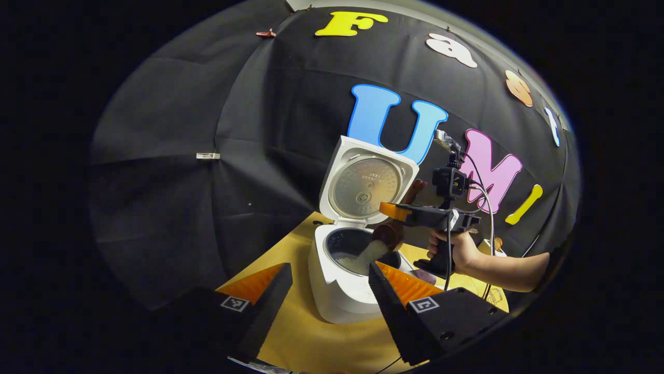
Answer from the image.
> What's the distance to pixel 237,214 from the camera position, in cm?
66
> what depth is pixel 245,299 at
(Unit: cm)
7
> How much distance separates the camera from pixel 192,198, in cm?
46
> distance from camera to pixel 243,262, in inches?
28
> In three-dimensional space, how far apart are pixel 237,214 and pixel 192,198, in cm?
24
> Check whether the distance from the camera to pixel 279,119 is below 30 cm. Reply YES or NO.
NO
